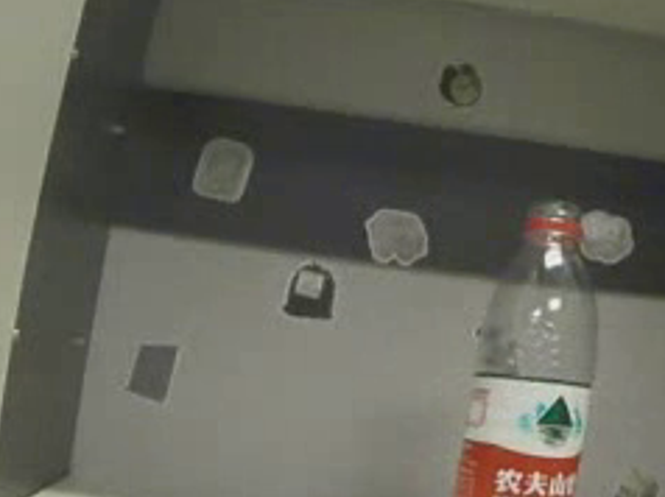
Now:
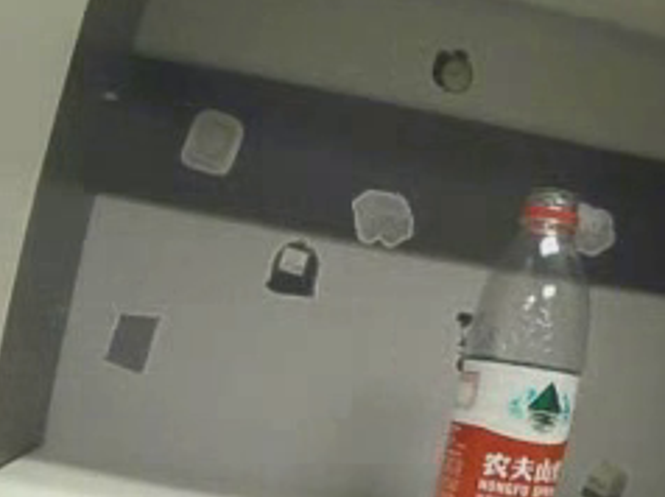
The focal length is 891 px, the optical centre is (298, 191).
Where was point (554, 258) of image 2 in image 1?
[559, 270]
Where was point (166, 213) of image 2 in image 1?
[180, 243]
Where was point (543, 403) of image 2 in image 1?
[553, 417]
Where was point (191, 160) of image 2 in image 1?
[203, 189]
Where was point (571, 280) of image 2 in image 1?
[577, 291]
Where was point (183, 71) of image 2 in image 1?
[189, 100]
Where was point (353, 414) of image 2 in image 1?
[374, 435]
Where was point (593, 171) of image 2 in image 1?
[608, 179]
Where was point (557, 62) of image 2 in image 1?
[565, 72]
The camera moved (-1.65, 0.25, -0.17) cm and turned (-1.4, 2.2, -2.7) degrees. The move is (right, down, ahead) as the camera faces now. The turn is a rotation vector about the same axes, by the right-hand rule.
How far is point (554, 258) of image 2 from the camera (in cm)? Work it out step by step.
Same point in image 1: (559, 270)
Lens distortion: too large to triangulate
Estimated depth ~ 47.0 cm
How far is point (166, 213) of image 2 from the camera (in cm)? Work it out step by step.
Same point in image 1: (180, 243)
Lens distortion: too large to triangulate
Estimated depth ~ 66.7 cm
